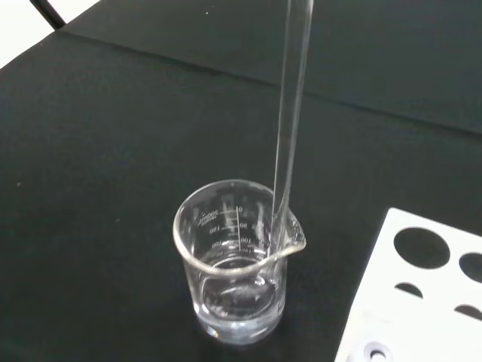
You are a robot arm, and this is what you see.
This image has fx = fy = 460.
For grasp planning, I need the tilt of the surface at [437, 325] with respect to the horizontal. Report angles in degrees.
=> About 21°
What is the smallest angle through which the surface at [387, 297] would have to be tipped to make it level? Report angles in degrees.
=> About 0°
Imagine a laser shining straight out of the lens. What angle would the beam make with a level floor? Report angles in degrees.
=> About 47°
